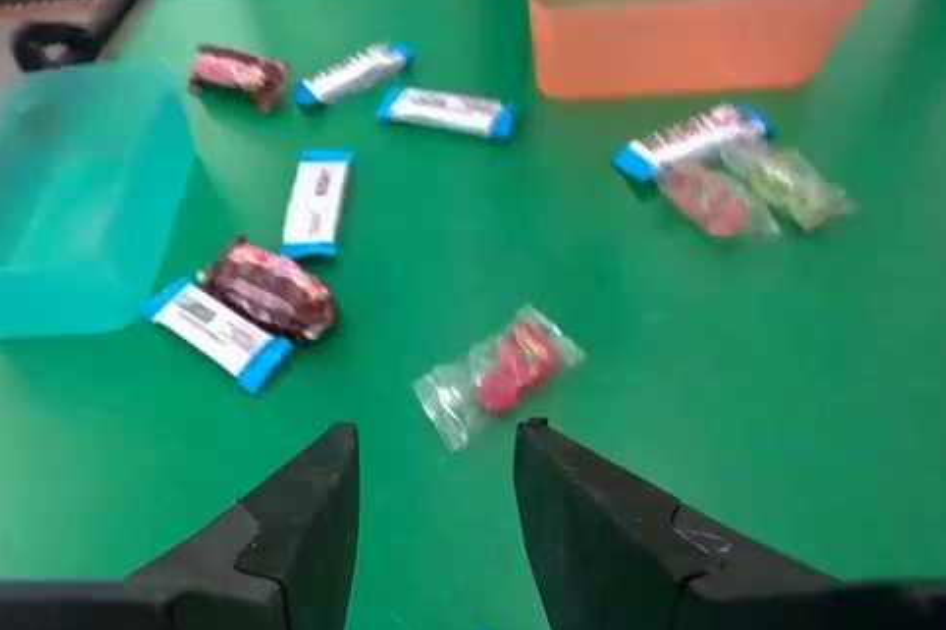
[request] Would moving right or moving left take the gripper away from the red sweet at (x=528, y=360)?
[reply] left
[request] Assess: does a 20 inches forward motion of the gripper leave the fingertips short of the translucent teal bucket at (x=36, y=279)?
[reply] No
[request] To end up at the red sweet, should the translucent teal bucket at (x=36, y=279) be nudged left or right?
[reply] right
